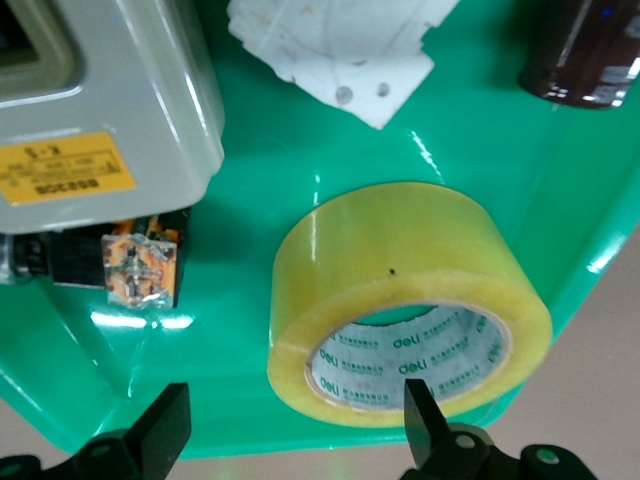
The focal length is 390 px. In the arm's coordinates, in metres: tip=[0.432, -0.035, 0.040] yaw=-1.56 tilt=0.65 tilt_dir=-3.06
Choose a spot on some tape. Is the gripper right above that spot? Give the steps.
Tape: at (405, 301)
Where the gripper would land: (298, 383)
Offset right in the image ≈ 0.040 m
Offset up in the image ≈ 0.050 m
Image right, in the arm's axes = (cos(yaw), sin(yaw)) = (cos(-1.56), sin(-1.56)) = (0.011, -1.000)
Image up, in the arm's axes = (-sin(yaw), cos(yaw)) = (1.000, 0.011)
Move = offset right · image right + offset up · image up = 0.040 · (0.011, -1.000) + 0.050 · (1.000, 0.011) = (0.050, -0.039) m
New position = tip + move = (0.432, -0.035) + (0.050, -0.039) = (0.482, -0.074) m
Length of the move = √(0.050² + (-0.039)²) = 0.063 m
Lined up (within 0.02 m)? 0.063 ≥ 0.02, so no
